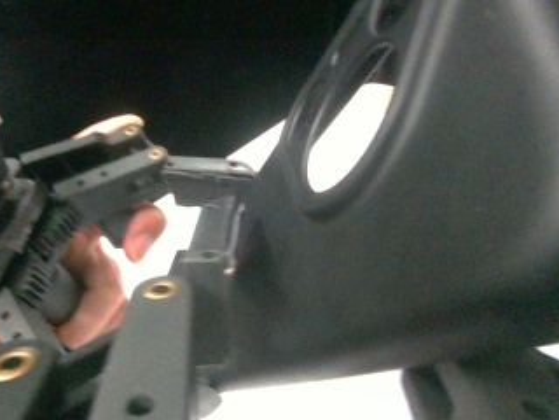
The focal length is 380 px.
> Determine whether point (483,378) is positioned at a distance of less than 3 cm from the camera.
no
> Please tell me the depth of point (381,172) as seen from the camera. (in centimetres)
About 6.5 cm from the camera.
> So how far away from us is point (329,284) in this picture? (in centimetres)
The depth is 7.5 cm.
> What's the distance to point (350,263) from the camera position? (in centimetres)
It's 7.0 cm away.
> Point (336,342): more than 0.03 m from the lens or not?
yes
